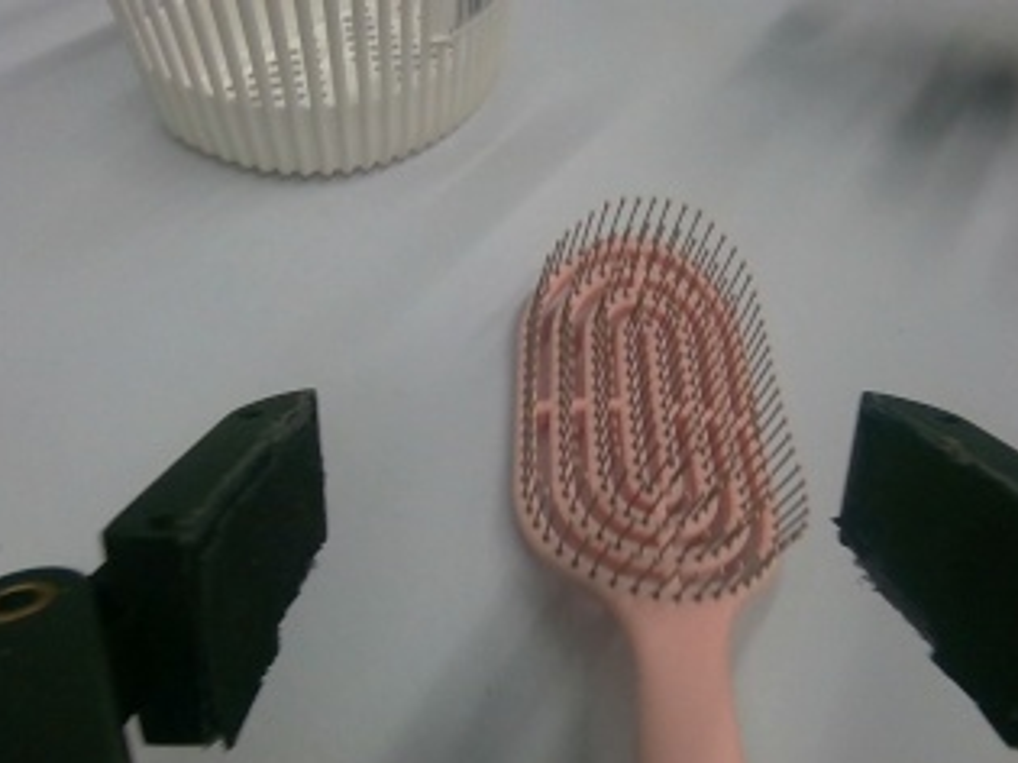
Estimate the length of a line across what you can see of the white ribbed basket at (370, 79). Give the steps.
True span: about 12.3 cm
Edges: (147, 87), (489, 87)
Span in the image = 489 - 147 = 342 px
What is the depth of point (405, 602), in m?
0.174
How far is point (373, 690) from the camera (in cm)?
16.2
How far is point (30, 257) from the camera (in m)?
0.220
